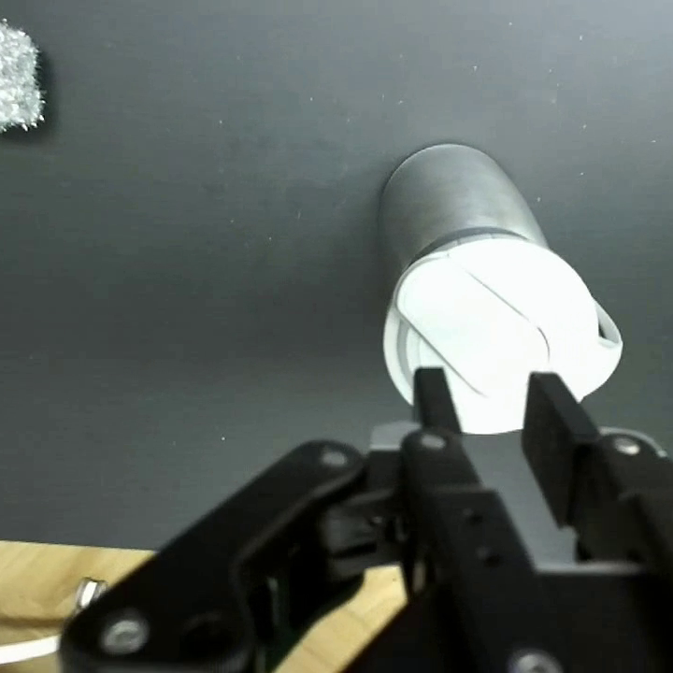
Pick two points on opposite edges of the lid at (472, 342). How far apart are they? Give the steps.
Real size ≈ 8.6 cm
Edges: (393, 380), (587, 287)
Size in the image = √((587 − 393)² + (380 − 287)²) = 215 px
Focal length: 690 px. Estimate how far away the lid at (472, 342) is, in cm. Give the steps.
Distance = focal length × real size / size in the image = 690 × 8.6 / 215 = 27.6 cm
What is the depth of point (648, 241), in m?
0.508
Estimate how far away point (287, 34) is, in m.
0.455
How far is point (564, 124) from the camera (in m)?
0.475
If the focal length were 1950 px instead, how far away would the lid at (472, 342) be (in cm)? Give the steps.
Distance = focal length × real size / size in the image = 1950 × 8.6 / 215 = 78.0 cm
